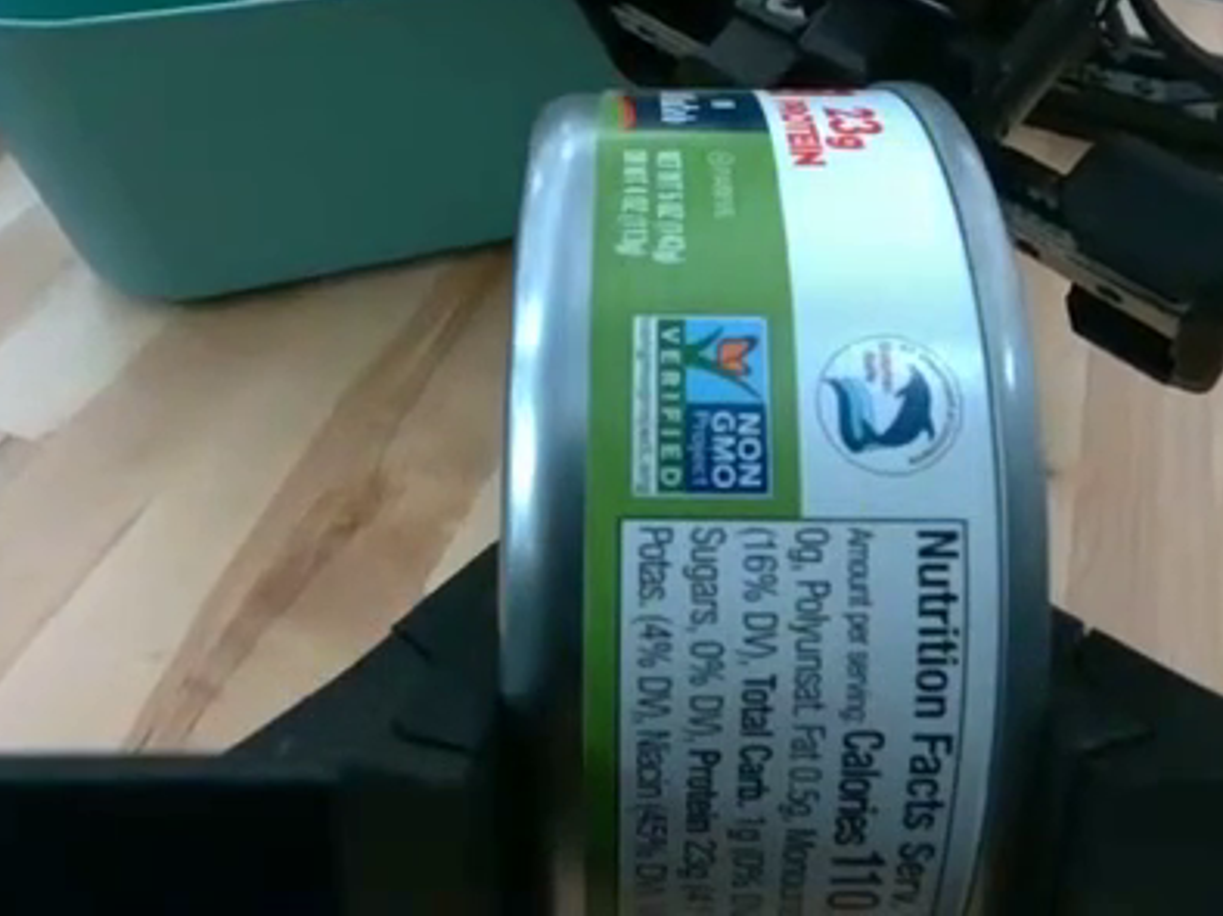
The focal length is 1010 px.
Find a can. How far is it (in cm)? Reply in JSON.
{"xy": [780, 616], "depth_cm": 6.0}
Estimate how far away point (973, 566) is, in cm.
6.1
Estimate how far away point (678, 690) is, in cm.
6.0
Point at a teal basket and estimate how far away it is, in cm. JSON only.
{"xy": [262, 141], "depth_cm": 30.1}
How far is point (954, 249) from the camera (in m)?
0.068
